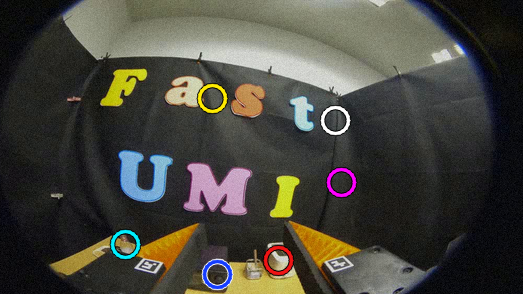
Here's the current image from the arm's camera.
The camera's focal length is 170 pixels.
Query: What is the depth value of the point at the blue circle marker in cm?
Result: roughly 41.1 cm
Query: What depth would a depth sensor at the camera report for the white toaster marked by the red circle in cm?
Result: roughly 57.9 cm
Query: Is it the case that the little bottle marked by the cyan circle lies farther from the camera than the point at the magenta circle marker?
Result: no
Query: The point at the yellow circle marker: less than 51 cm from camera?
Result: no
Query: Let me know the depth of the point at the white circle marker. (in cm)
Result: roughly 124.4 cm
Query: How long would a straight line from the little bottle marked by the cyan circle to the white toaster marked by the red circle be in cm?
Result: roughly 64.4 cm
